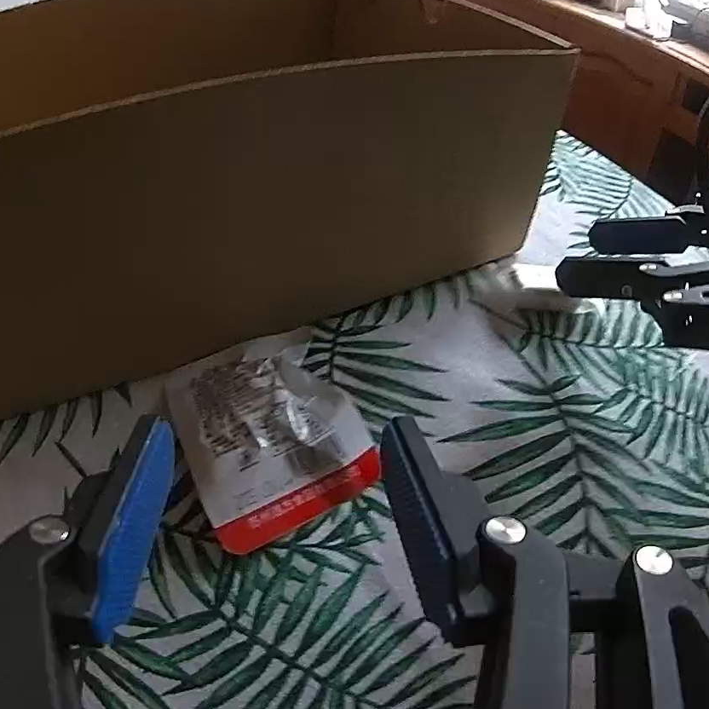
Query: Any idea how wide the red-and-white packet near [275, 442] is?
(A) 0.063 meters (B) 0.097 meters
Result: A
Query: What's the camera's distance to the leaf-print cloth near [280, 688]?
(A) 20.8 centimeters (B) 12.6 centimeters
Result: B
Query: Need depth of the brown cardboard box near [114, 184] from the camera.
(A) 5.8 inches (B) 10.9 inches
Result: A
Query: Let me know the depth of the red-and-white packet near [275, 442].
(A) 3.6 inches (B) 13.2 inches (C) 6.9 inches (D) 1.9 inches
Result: C
